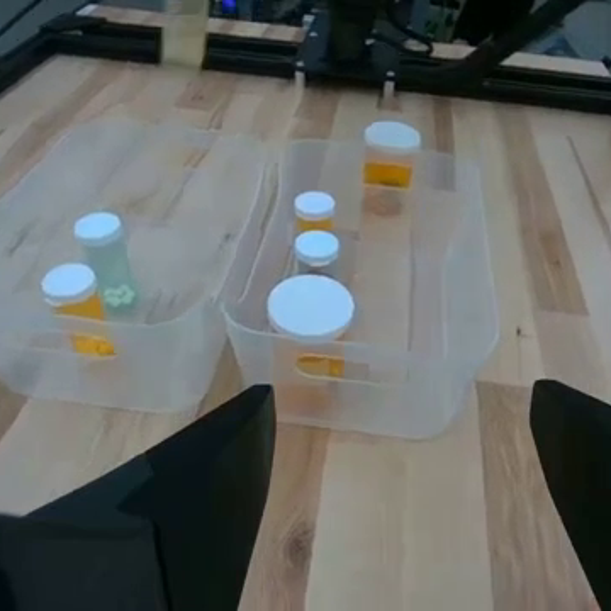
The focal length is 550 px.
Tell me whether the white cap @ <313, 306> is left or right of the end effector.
left
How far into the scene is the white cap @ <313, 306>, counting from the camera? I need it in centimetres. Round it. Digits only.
29
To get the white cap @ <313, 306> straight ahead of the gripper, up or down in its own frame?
down
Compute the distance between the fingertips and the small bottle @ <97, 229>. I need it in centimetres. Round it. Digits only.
28
